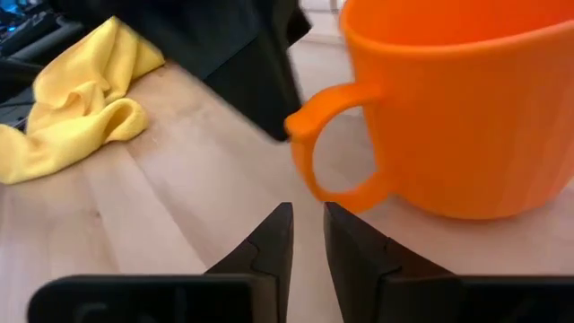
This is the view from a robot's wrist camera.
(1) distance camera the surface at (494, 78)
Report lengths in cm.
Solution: 7.1 centimeters.
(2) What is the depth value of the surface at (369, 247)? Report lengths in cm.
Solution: 7.1 centimeters, roughly.
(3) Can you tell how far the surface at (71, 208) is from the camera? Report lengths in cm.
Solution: Depth: 26.7 centimeters.
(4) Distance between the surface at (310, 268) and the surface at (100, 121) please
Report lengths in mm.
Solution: About 291 millimeters.
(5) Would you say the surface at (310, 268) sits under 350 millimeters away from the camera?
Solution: Yep
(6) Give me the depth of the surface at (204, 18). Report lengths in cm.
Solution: It's 10.5 centimeters away.
